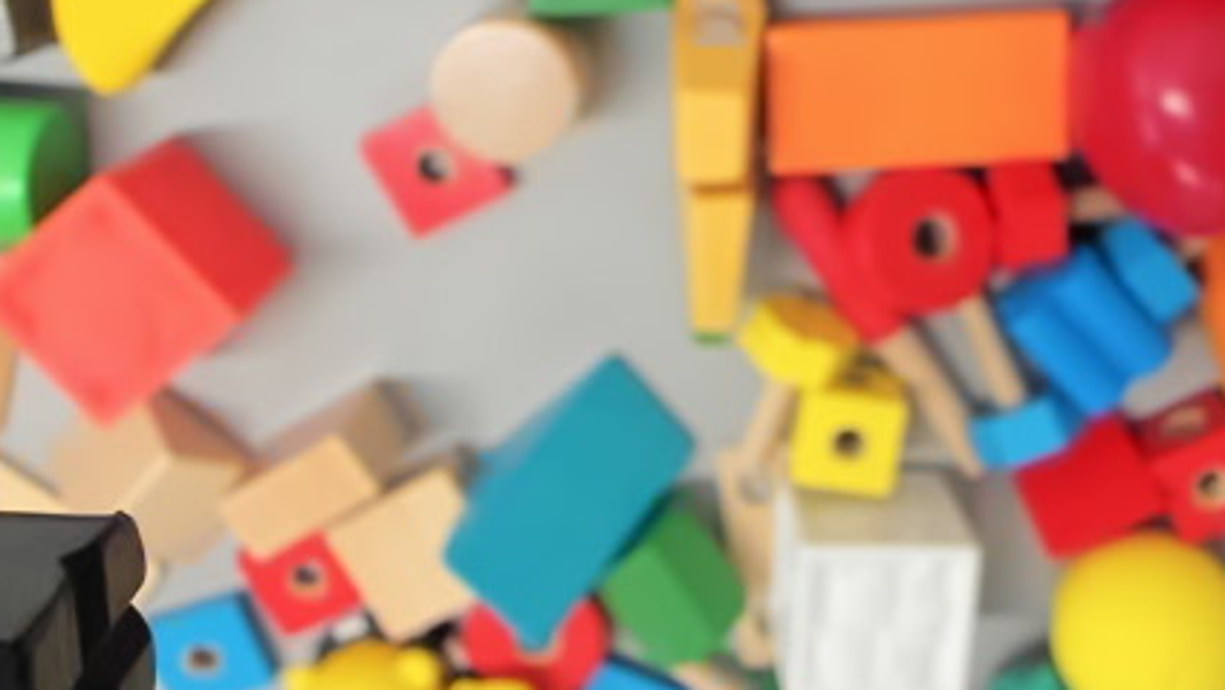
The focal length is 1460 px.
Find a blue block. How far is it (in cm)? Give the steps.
Position in the image: (561, 495)
Opposite edges: (480, 592), (654, 395)
Apparent span = √((654 - 480)² + (592 - 395)²) = 263 px
Actual span ≈ 8.4 cm
Distance from the camera = focal length × actual span / apparent span = 1460 × 8.4 / 263 = 46.6 cm
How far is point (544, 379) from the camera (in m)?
0.484
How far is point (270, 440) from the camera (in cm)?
48.6
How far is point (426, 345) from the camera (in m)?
0.480
